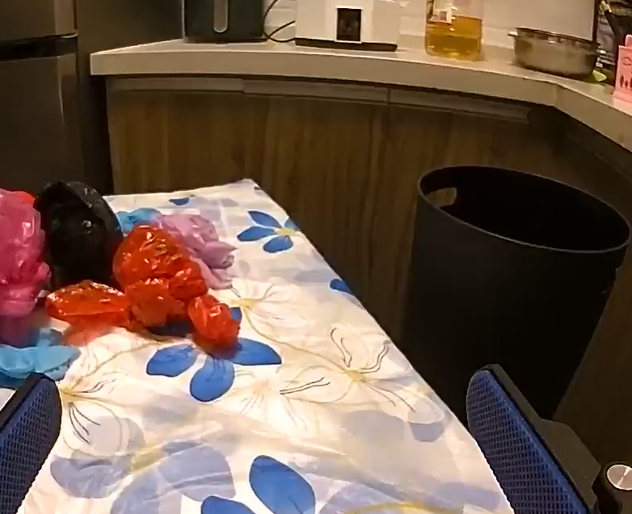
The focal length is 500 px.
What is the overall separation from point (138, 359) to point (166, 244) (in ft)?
0.28

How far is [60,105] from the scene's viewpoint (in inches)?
34.07

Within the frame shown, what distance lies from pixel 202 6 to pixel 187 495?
1200 mm

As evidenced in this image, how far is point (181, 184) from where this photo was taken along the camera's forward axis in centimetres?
106.1

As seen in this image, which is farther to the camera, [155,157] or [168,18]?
[168,18]

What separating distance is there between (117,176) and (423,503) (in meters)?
1.03

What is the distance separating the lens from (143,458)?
0.816 feet

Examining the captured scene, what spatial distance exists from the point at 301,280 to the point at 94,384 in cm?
21.6

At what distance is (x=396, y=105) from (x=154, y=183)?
560 mm

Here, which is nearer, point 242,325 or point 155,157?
point 242,325

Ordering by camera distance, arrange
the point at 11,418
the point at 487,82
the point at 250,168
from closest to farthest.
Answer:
the point at 11,418, the point at 487,82, the point at 250,168

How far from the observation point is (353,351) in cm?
36.3

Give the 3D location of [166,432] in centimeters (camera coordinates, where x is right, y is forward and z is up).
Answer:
(-8.5, 26.6, -10.4)

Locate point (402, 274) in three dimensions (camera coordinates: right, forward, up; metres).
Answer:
(0.195, 1.101, -0.039)

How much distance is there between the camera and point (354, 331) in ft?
1.27

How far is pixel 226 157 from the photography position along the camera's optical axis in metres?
1.02

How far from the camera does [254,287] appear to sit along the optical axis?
42.8 cm

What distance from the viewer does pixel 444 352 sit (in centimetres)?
45.0

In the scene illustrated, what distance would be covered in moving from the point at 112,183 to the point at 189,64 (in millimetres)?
362

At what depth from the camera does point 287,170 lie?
102.0 cm

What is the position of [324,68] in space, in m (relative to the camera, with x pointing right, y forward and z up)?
(0.021, 0.901, 0.362)

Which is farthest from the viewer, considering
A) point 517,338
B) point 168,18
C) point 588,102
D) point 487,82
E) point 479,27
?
point 168,18

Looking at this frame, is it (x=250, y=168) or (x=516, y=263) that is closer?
(x=516, y=263)
